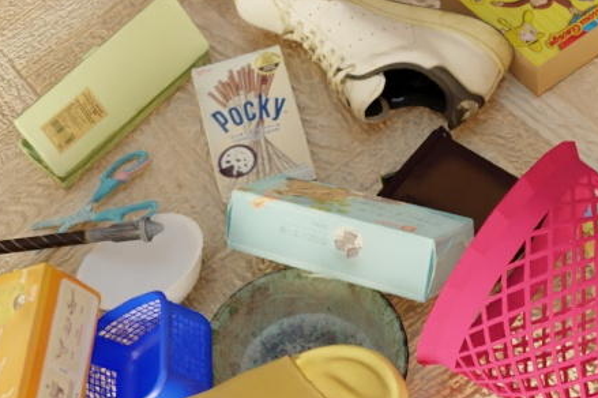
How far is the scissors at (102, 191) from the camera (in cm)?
106.2
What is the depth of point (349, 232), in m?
0.92
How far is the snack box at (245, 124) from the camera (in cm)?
107.0
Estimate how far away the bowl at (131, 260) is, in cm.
100.9
